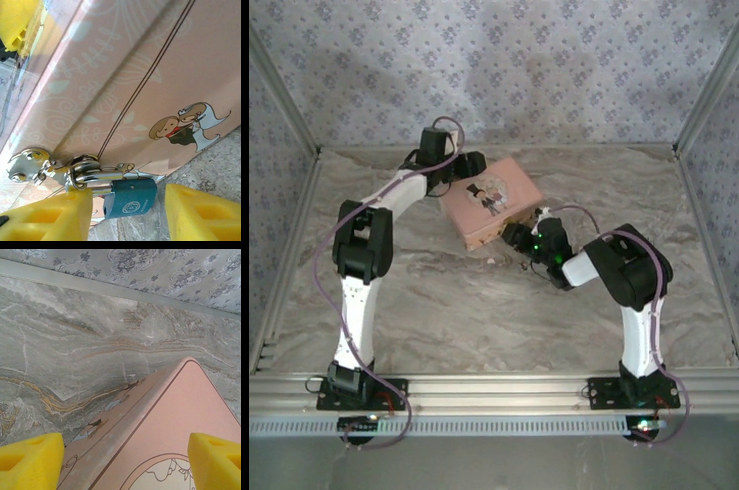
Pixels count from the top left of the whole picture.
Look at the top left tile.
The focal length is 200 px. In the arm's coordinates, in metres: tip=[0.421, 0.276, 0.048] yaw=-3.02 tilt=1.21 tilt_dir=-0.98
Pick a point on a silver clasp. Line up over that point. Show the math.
Silver clasp: at (40, 168)
Spot straight below the gripper: (128, 194)
Offset right in the picture: about -0.002 m
Offset up in the picture: about 0.005 m
Picture right, in the arm's axes = (cos(yaw), sin(yaw)) = (cos(-3.02), sin(-3.02)) = (-0.993, -0.121)
Picture up, in the arm's axes = (-sin(yaw), cos(yaw)) = (0.121, -0.993)
Move = offset right * picture right + offset up * picture up = -0.002 * (-0.993, -0.121) + 0.005 * (0.121, -0.993) = (0.003, -0.005) m
Target = tip + move = (0.421, 0.276) + (0.003, -0.005) = (0.424, 0.271) m
Distance to move = sqrt(0.003^2 + (-0.005)^2) = 0.006 m
Lined up before the move (within 0.02 m)? 0.006 < 0.02, so yes
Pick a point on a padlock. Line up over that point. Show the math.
Padlock: at (130, 197)
Spot straight below the gripper: (128, 194)
Offset right in the picture: about -0.004 m
Offset up in the picture: about -0.001 m
Picture right, in the arm's axes = (cos(yaw), sin(yaw)) = (cos(-3.02), sin(-3.02)) = (-0.993, -0.121)
Picture up, in the arm's axes = (-sin(yaw), cos(yaw)) = (0.121, -0.993)
Move = offset right * picture right + offset up * picture up = -0.004 * (-0.993, -0.121) + (-0.001) * (0.121, -0.993) = (0.004, 0.001) m
Target = tip + move = (0.421, 0.276) + (0.004, 0.001) = (0.425, 0.277) m
Distance to move = sqrt(0.004^2 + 0.001^2) = 0.004 m
Lined up before the move (within 0.02 m)? 0.004 < 0.02, so yes
